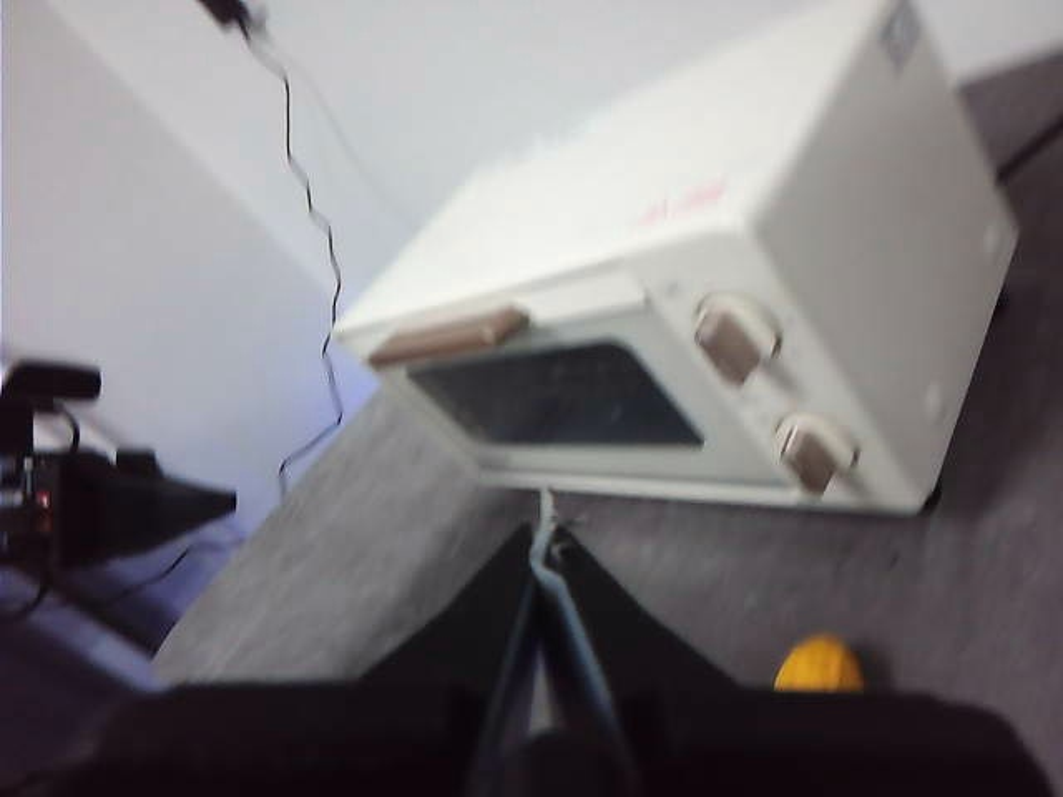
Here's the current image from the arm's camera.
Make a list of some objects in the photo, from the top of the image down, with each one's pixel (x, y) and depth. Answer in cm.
1. white toaster oven: [771, 269]; 27.5 cm
2. yellow object: [824, 663]; 32.2 cm

